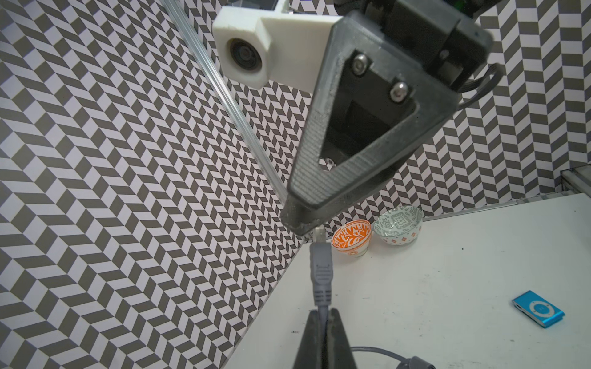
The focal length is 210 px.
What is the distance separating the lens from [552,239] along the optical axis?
33.9 centimetres

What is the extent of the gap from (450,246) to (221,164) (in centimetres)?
59.1

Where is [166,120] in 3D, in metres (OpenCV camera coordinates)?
(-0.352, -0.175, 0.493)

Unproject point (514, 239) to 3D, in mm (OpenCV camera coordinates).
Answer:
(360, 67, 372)

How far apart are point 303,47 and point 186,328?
53.4cm

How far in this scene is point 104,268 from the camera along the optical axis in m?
0.364

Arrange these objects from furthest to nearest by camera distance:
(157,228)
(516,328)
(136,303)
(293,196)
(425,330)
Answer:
(157,228) > (136,303) > (425,330) > (516,328) > (293,196)

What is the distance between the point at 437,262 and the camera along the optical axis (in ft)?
1.349

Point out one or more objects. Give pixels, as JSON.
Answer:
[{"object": "grey cable", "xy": [374, 350]}]

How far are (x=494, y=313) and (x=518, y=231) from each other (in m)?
0.175

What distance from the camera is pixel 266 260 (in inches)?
24.76

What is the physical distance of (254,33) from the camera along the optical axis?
0.118 metres

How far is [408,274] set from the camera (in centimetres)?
42.1

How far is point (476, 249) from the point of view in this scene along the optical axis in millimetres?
393

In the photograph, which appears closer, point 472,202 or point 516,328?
point 516,328

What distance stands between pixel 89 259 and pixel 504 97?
81.3 cm

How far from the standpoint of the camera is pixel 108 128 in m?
0.407

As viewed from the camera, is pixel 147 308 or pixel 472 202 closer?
pixel 147 308
